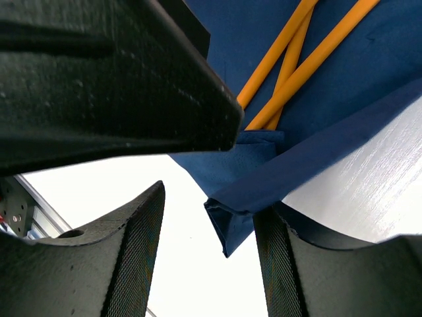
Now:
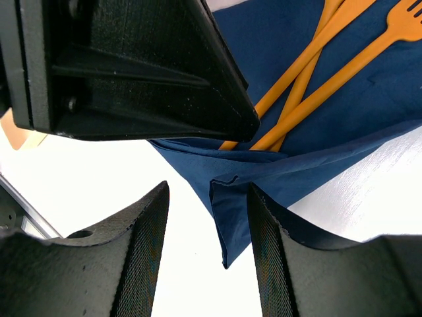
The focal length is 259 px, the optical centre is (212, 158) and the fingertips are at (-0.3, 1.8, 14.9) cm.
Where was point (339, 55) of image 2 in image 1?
[332, 11]
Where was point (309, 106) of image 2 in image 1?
[303, 72]
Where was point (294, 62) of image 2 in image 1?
[286, 25]
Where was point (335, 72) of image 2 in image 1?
[328, 33]
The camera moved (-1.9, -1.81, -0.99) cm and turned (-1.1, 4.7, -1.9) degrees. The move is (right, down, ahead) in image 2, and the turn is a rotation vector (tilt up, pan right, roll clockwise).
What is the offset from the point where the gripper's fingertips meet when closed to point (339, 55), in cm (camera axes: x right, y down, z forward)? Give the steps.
In image 1: (332, 11)
Lens distortion: small
Without the rotation = (332, 11) rotated by (1.1, -4.7, 1.9) degrees = (313, 13)
Disparity in y = 13 − 55 = -42 px
Pixels from centre = 13 − 158 = -145 px
Depth = (focal length × move down − pixels from centre × move ahead) ÷ disparity = (259 × (-1.81) − (-145) × (-0.99)) ÷ (-42) = (-468.79 − 143.55) ÷ (-42) = -612.34 ÷ (-42) = 14.6 cm
Right of the camera = (x − centre x) × depth ÷ focal length = (339 − 212) × 14.6 ÷ 259 = 7.2 cm
Down from the camera = (y − centre y) × depth ÷ focal length = (55 − 158) × 14.6 ÷ 259 = -5.8 cm
From the fingertips = (right, down, depth) − fingertips = (7.2, -5.8, 14.6) − (-0.3, 1.8, 14.9) = (7.5, -7.6, -0.3) cm
If I closed now, would that point be between the fingertips? no
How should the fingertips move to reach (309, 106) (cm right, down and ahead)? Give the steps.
In image 1: (303, 72)
Lens distortion: small
Without the rotation = (303, 72) rotated by (1.1, -4.7, 1.9) degrees = (283, 71)
Disparity in y = 71 − 106 = -35 px
Pixels from centre = 71 − 158 = -87 px
Depth = (focal length × move down − pixels from centre × move ahead) ÷ disparity = (259 × (-1.81) − (-87) × (-0.99)) ÷ (-35) = (-468.79 − 86.13) ÷ (-35) = -554.92 ÷ (-35) = 15.9 cm
Right of the camera = (x − centre x) × depth ÷ focal length = (309 − 212) × 15.9 ÷ 259 = 6.0 cm
Down from the camera = (y − centre y) × depth ÷ focal length = (106 − 158) × 15.9 ÷ 259 = -3.2 cm
From the fingertips = (right, down, depth) − fingertips = (6.0, -3.2, 15.9) − (-0.3, 1.8, 14.9) = (6.3, -5.0, 1.0) cm
If I closed now, would that point be between the fingertips? no
